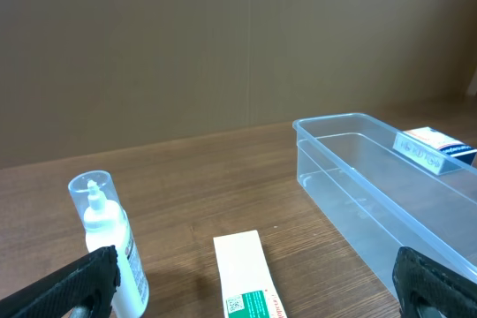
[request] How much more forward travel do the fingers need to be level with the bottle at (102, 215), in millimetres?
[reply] 103 millimetres
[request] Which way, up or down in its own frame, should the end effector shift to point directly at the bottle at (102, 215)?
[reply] Down
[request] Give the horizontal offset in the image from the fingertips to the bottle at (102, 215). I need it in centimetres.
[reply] Left 11.6 centimetres
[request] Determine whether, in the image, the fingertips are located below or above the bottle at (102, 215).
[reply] Below
